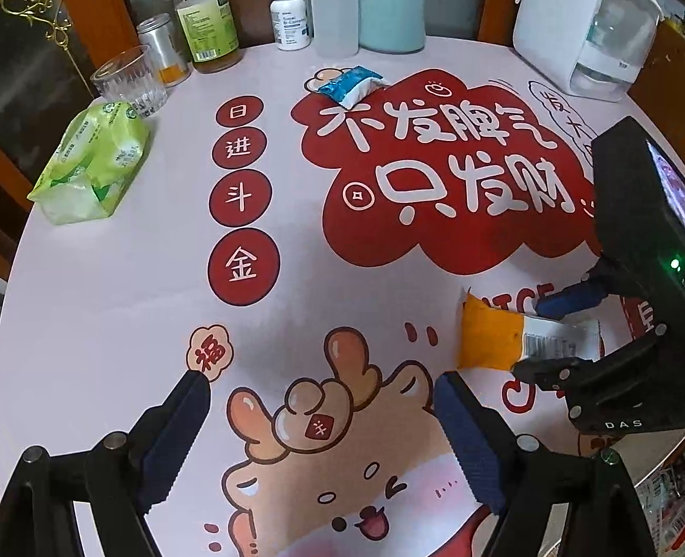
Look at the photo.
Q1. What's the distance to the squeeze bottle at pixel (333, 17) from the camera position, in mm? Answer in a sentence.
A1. The camera is separated from the squeeze bottle at pixel (333, 17) by 316 mm.

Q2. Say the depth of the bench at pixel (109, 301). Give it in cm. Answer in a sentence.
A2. From the viewpoint of this photo, the bench at pixel (109, 301) is 21.4 cm away.

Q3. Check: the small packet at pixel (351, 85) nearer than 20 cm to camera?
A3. No.

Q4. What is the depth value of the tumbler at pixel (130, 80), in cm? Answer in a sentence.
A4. Measured from the camera, the tumbler at pixel (130, 80) is 28.9 cm away.

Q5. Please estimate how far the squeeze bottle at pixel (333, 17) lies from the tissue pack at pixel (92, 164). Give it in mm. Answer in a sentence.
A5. Measured in 3D, the distance from the squeeze bottle at pixel (333, 17) to the tissue pack at pixel (92, 164) is 334 mm.

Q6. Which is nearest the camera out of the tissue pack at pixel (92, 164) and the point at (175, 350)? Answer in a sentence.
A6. In this photo, of the tissue pack at pixel (92, 164) and the point at (175, 350), the one closer to the camera is the point at (175, 350).

